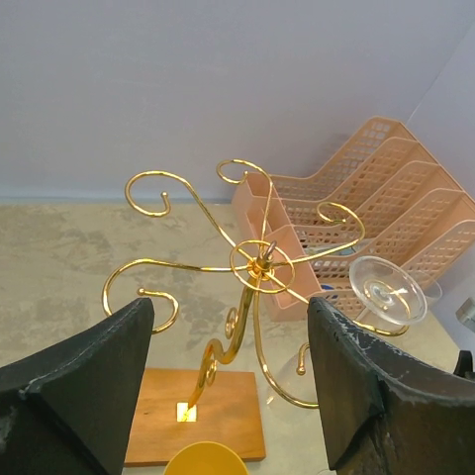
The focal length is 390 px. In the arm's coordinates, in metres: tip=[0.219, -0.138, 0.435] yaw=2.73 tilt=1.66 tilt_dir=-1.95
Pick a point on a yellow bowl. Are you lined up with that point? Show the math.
Yellow bowl: at (201, 457)
Where the gripper would land if lowered vertically: below the image
Offset right in the image ≈ 0.052 m
Offset up in the image ≈ 0.036 m
Image right, in the arm's axes = (cos(yaw), sin(yaw)) = (cos(2.73), sin(2.73)) = (-0.916, 0.400)
Image up, in the arm's axes = (-sin(yaw), cos(yaw)) = (-0.400, -0.916)
Move = offset right × image right + offset up × image up = 0.052 × (-0.916, 0.400) + 0.036 × (-0.400, -0.916) = (-0.062, -0.012) m
Target = tip + move = (0.219, -0.138) + (-0.062, -0.012) = (0.157, -0.150) m
Length of the move = √((-0.062)² + (-0.012)²) = 0.063 m
Lined up (within 0.02 m)? 0.063 ≥ 0.02, so no
